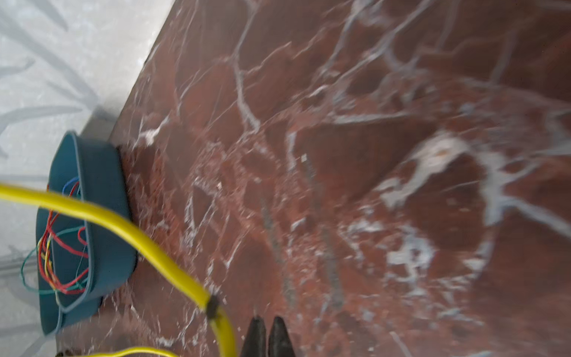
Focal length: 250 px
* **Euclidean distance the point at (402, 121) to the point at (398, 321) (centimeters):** 11.5
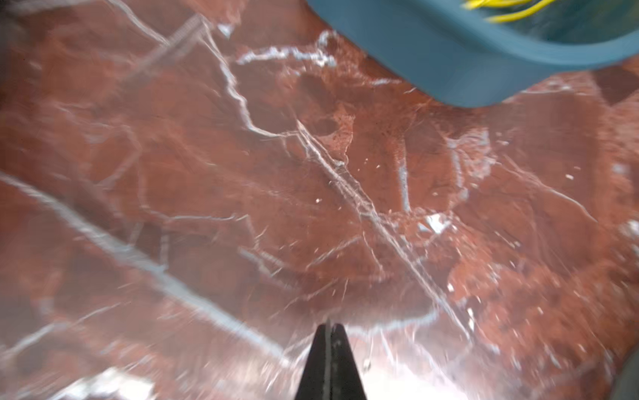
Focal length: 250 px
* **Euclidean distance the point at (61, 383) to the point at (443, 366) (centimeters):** 19.9
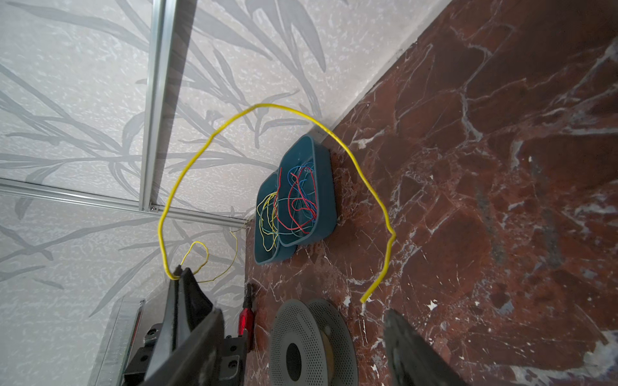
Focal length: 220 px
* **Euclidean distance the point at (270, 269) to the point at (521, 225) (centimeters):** 60.6
